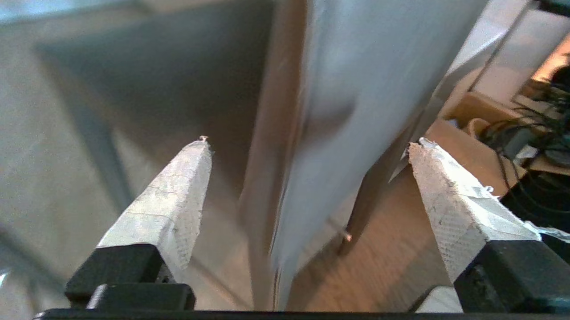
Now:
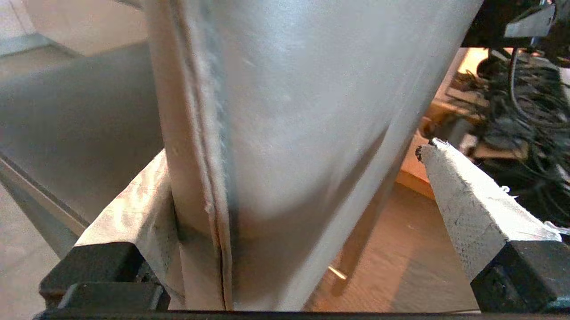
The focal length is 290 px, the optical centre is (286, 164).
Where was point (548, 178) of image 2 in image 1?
out of view
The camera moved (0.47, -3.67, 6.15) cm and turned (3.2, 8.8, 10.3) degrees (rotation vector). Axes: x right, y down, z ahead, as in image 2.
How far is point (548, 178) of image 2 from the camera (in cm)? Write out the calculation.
Same point in image 1: out of view, so can't triangulate
Depth ~ 74.6 cm
